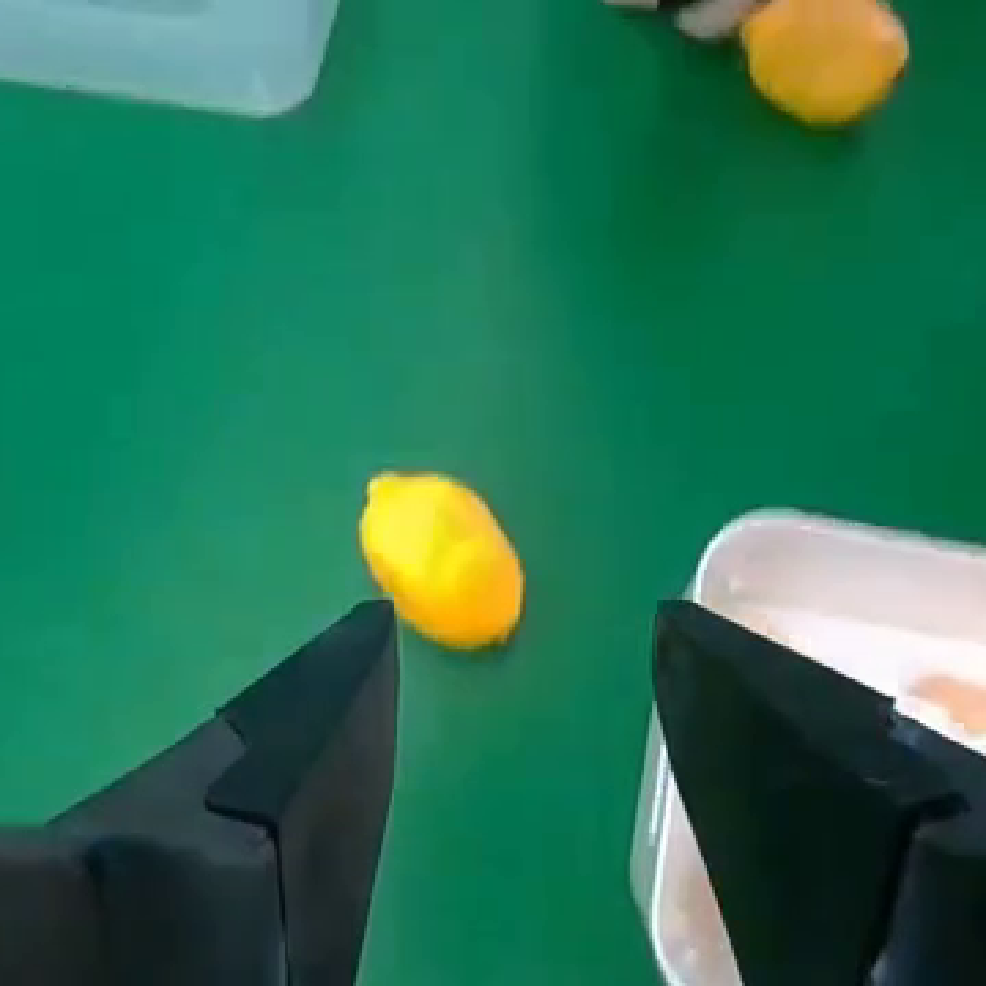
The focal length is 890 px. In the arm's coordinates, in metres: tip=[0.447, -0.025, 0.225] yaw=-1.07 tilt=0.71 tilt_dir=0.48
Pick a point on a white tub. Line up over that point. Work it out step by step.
White tub: at (877, 560)
Spot straight below the gripper: (464, 773)
Gap right in the picture: about 0.124 m
Gap up in the picture: about 0.058 m
Picture right, in the arm's axes = (cos(yaw), sin(yaw)) = (cos(-1.07), sin(-1.07)) = (0.480, -0.877)
Picture up, in the arm's axes = (-sin(yaw), cos(yaw)) = (0.877, 0.480)
Move = gap right * picture right + gap up * picture up = 0.124 * (0.480, -0.877) + 0.058 * (0.877, 0.480) = (0.110, -0.081) m
Goal = tip + move = (0.447, -0.025) + (0.110, -0.081) = (0.557, -0.106) m
Distance to move = sqrt(0.110^2 + (-0.081)^2) = 0.137 m
Already lined up (within 0.02 m)? 0.137 >= 0.02, so no
